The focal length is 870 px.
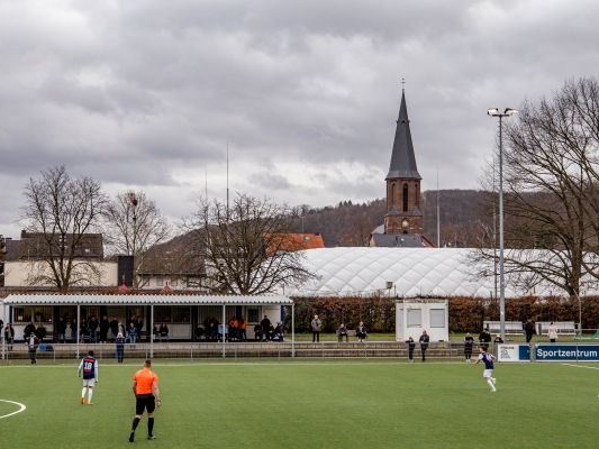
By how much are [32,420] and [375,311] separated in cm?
4391

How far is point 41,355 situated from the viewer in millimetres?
45281

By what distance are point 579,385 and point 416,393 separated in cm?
741

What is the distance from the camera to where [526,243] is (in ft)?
203

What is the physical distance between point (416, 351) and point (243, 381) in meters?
16.6

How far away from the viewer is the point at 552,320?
215ft

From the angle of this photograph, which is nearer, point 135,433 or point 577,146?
point 135,433

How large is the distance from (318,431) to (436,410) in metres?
5.25

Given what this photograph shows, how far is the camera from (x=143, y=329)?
54.5 meters

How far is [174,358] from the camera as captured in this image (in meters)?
46.3

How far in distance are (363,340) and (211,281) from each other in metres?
19.5

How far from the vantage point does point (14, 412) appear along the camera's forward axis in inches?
965

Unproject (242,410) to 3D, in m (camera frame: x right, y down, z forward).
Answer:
(-1.65, 5.35, 24.93)

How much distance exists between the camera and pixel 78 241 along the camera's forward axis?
69748 millimetres

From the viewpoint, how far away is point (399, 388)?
30.9 metres

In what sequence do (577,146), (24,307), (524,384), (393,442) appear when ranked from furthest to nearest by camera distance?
1. (577,146)
2. (24,307)
3. (524,384)
4. (393,442)

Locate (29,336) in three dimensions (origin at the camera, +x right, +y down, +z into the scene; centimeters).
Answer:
(-1445, 599, 4664)

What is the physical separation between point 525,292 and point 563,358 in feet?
69.7

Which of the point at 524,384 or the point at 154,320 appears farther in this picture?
the point at 154,320

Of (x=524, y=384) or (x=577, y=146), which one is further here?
(x=577, y=146)

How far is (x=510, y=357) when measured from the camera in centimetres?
4485

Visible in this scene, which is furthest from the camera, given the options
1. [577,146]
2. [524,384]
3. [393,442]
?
[577,146]

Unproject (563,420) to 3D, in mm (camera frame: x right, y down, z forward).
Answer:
(7086, 5263, 23156)
